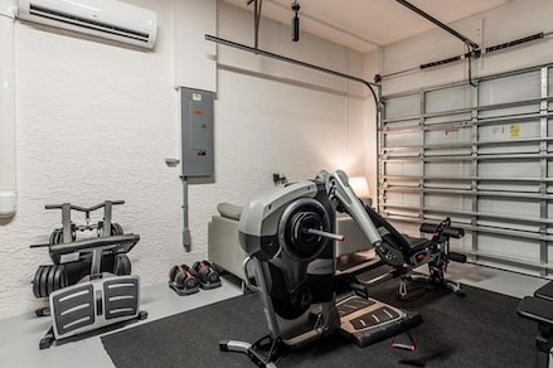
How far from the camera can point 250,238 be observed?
6.87ft

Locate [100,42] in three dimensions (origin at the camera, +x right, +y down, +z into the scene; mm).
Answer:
(-1672, -1382, 3400)

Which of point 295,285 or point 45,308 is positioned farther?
point 45,308

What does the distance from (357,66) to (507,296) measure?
4.14 metres

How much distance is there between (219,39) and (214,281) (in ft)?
8.95

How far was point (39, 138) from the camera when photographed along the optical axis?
319 cm

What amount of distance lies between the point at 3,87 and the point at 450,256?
4.32 m

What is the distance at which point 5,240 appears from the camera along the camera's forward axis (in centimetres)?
310

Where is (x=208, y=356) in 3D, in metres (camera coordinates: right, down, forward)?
(-0.43, 1.14, 2.33)

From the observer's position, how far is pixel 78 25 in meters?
3.19

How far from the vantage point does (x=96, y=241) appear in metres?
2.74

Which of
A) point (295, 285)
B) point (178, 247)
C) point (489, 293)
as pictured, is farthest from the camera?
point (178, 247)

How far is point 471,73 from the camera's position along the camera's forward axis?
400 centimetres

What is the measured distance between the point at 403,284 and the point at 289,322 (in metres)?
1.23

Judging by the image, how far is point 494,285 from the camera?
3.28 m

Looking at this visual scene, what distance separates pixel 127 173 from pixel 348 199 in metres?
2.43

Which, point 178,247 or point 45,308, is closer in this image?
point 45,308

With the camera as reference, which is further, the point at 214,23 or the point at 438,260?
the point at 214,23

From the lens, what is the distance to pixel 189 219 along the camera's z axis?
397cm

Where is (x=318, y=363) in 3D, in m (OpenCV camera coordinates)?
(0.28, 1.14, 2.14)

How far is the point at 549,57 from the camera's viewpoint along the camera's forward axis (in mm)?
3289

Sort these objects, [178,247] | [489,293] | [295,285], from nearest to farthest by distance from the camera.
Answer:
[295,285]
[489,293]
[178,247]

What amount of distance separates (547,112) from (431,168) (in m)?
1.59
